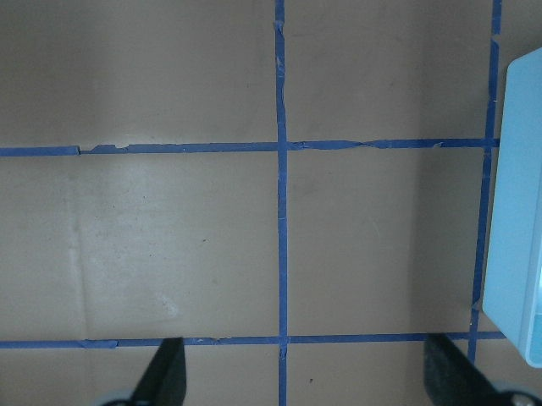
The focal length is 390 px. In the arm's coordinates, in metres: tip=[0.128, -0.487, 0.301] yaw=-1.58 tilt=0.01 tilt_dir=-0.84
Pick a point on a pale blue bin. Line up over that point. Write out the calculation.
Pale blue bin: at (512, 291)
Where the gripper would land: (281, 225)
Error right in the picture ≈ 0.246 m
Error up in the picture ≈ -0.069 m
Picture right, in the arm's axes = (cos(yaw), sin(yaw)) = (cos(-1.58), sin(-1.58)) = (-0.009, -1.000)
Picture up, in the arm's axes = (-sin(yaw), cos(yaw)) = (1.000, -0.009)
Move = error right × picture right + error up × picture up = 0.246 × (-0.009, -1.000) + (-0.069) × (1.000, -0.009) = (-0.071, -0.245) m
New position = tip + move = (0.128, -0.487) + (-0.071, -0.245) = (0.057, -0.732) m
Distance to move = √((-0.071)² + (-0.245)²) = 0.255 m
Already lined up (within 0.02 m)? 0.255 ≥ 0.02, so no
